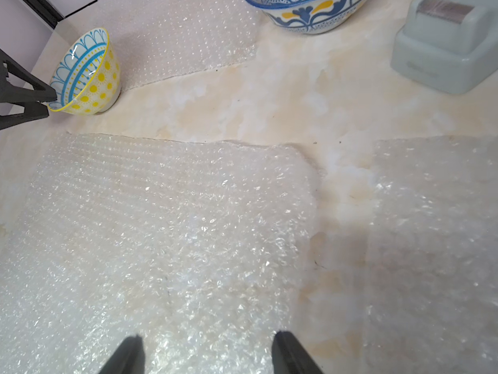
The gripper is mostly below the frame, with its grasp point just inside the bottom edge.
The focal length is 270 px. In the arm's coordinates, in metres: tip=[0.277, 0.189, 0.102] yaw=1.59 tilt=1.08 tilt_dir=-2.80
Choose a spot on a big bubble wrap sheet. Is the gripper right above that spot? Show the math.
Big bubble wrap sheet: at (166, 236)
Going straight down, the gripper lands at: (286, 359)
Gap right in the picture ≈ -0.098 m
Gap up in the picture ≈ 0.092 m
Picture right, in the arm's axes = (cos(yaw), sin(yaw)) = (cos(1.59), sin(1.59)) = (-0.019, 1.000)
Picture up, in the arm's axes = (-sin(yaw), cos(yaw)) = (-1.000, -0.019)
Move = gap right × picture right + gap up × picture up = -0.098 × (-0.019, 1.000) + 0.092 × (-1.000, -0.019) = (-0.090, -0.100) m
New position = tip + move = (0.277, 0.189) + (-0.090, -0.100) = (0.187, 0.089) m
Distance to move = √((-0.090)² + (-0.100)²) = 0.135 m
Lined up (within 0.02 m)? 0.135 ≥ 0.02, so no
